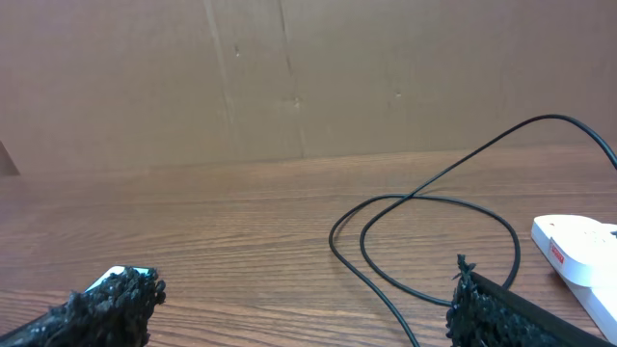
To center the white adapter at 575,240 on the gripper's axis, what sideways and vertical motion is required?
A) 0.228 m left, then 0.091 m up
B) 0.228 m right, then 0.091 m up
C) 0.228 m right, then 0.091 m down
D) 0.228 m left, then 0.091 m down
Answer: C)
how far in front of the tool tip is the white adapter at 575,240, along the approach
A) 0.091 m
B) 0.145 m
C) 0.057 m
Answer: B)
